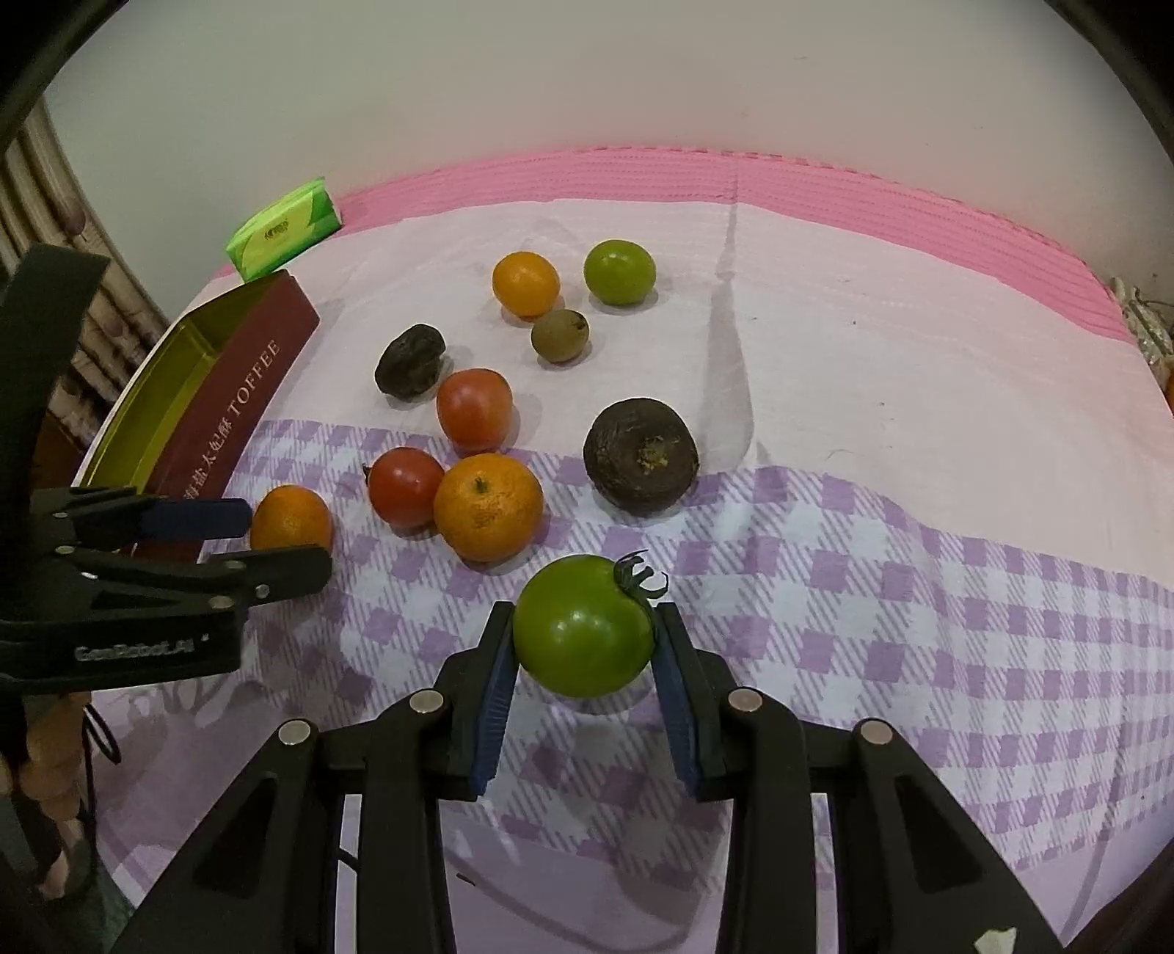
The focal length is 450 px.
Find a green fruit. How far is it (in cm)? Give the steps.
Location: (560, 332)
Edges: (534, 349), (587, 322)
Apparent size = √((587 - 534)² + (349 - 322)²) = 59 px
Physical size ≈ 2.7 cm
Depth = focal length × physical size / apparent size = 450 × 2.7 / 59 = 20.6 cm
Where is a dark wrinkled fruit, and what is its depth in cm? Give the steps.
Location: (642, 461)
Edges: (599, 415), (681, 496)
Apparent size = √((681 - 599)² + (496 - 415)²) = 115 px
Physical size ≈ 3.9 cm
Depth = focal length × physical size / apparent size = 450 × 3.9 / 115 = 15.3 cm
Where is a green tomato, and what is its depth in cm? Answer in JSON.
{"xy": [580, 634], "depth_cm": 9.9}
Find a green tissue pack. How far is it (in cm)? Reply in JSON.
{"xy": [303, 216], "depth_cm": 34.8}
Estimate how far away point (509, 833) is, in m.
0.112
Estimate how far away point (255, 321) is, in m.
0.215
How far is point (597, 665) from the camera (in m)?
0.099
